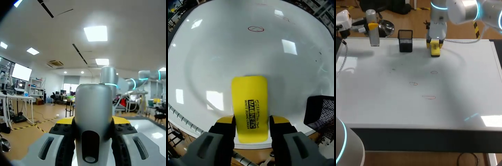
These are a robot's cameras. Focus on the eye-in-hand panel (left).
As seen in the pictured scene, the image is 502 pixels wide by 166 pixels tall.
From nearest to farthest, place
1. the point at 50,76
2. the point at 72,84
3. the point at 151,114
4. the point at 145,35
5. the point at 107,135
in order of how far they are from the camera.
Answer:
the point at 107,135
the point at 145,35
the point at 151,114
the point at 50,76
the point at 72,84

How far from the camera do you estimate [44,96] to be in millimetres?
4533

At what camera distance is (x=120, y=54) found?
246.8 cm

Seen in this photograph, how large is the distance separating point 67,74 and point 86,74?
1.522m

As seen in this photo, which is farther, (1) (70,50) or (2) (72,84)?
(2) (72,84)

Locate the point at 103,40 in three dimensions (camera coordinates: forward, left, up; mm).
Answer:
(1855, -562, 1270)

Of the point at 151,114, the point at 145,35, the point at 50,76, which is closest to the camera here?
the point at 145,35

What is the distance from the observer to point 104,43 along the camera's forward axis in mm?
2090

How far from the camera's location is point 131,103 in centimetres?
380.6

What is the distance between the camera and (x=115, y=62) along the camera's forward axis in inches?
123.39

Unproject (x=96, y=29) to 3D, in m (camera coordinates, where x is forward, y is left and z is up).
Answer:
(1.470, -0.283, 1.356)

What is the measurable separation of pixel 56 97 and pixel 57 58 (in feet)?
8.864

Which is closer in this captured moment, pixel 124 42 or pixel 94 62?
pixel 124 42

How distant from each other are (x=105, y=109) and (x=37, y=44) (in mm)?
3296

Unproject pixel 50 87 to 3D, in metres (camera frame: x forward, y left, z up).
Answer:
(5.194, 2.474, -0.356)

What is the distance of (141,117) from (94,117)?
0.939 m

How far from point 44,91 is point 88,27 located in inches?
176.55

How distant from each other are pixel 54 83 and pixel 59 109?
2.453 meters

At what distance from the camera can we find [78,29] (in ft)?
5.364

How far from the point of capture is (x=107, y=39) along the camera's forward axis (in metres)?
1.846

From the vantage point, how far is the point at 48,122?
1821 mm

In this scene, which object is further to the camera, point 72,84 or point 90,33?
point 72,84

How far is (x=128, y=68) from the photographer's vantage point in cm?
346.3
